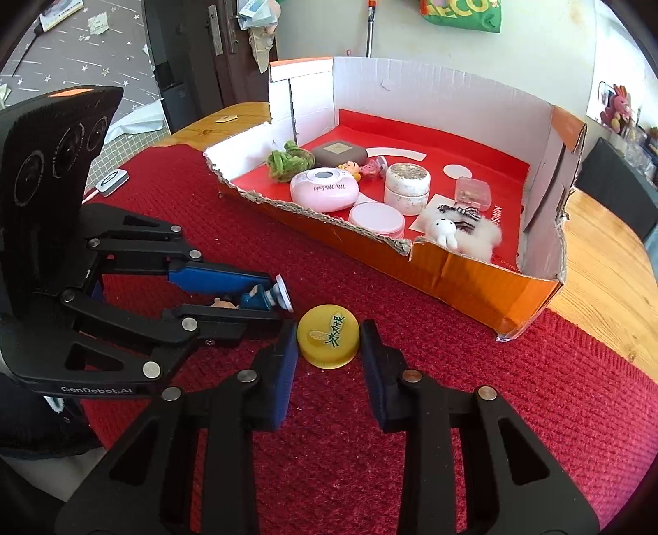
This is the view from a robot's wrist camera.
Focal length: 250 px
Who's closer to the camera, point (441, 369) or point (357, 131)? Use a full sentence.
Depth-wise, of point (441, 369) and point (357, 131), the nearer is point (441, 369).
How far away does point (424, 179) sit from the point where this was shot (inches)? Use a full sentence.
Point (424, 179) appears at a camera distance of 6.6 inches.
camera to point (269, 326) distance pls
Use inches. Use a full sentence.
The range from the camera to point (269, 326) is 4.7 inches.
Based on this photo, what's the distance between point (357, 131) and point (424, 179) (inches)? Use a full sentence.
The real-world distance between point (357, 131) and point (424, 179) is approximately 7.3 inches.
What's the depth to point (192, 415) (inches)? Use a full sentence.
Point (192, 415) appears at a camera distance of 2.3 inches.
